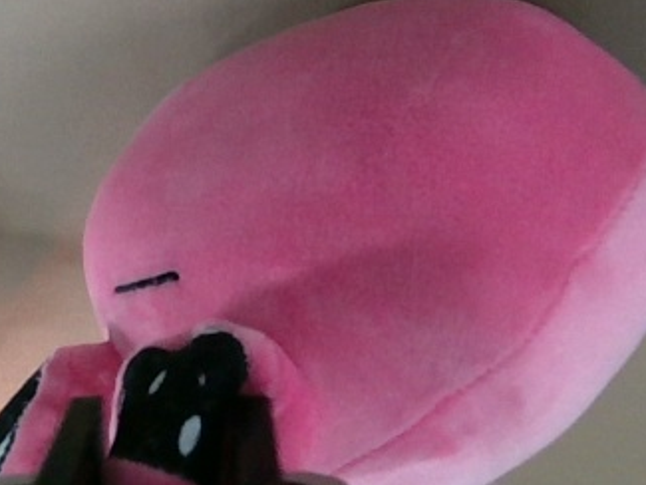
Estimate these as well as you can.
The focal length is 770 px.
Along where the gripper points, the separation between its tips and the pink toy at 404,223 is 0.025m.
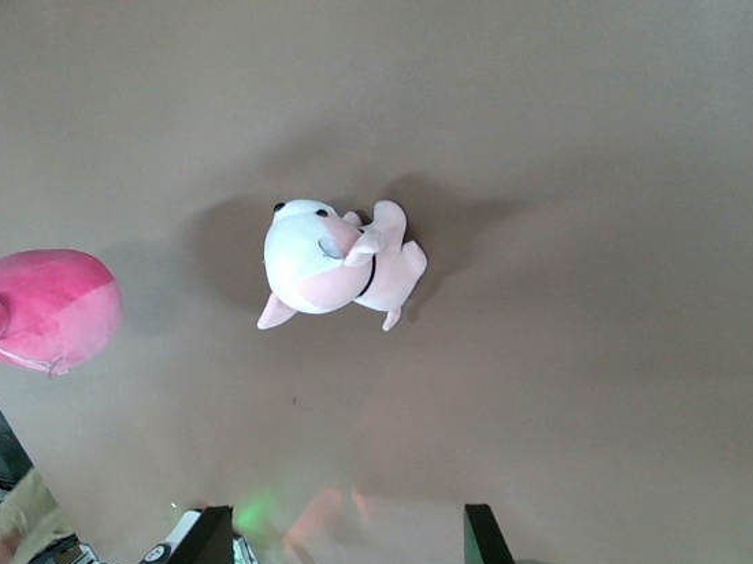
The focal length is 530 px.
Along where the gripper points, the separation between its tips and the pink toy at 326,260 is 0.333m.
